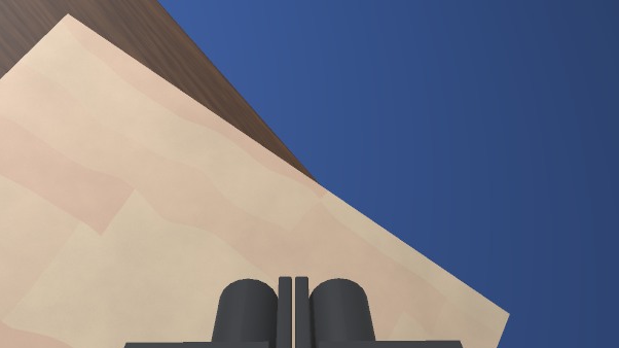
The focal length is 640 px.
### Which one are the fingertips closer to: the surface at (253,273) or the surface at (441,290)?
surface at (253,273)

